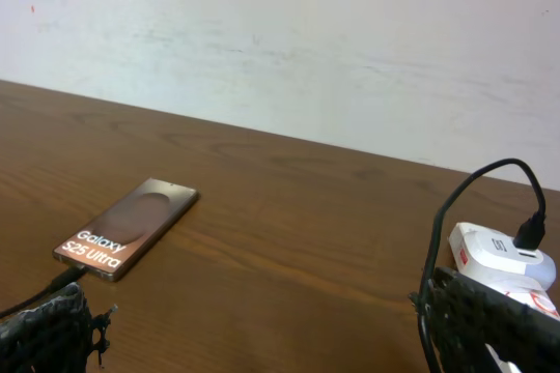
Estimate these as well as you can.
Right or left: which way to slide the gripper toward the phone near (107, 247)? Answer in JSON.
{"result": "left"}

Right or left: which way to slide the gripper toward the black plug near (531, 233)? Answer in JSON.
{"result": "right"}

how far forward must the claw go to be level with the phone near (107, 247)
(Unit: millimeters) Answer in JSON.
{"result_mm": 204}

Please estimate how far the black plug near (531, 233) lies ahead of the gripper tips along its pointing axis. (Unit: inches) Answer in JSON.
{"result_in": 6.9}

